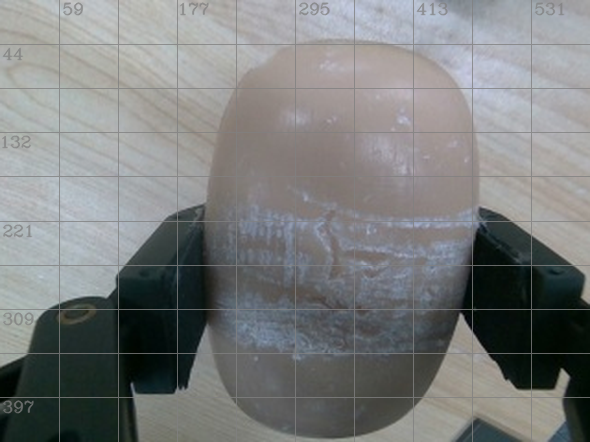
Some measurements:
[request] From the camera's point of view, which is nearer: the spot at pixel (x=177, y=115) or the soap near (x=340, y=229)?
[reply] the soap near (x=340, y=229)
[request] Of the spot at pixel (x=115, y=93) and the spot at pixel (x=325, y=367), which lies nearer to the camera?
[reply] the spot at pixel (x=325, y=367)
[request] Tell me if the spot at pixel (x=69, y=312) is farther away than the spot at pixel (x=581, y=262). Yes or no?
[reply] no
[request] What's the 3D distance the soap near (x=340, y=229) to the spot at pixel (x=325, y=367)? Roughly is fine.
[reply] 3 centimeters
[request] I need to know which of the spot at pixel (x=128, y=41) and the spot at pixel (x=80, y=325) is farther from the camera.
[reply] the spot at pixel (x=128, y=41)
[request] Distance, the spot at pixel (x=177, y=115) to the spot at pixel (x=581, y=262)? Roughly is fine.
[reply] 16 centimeters
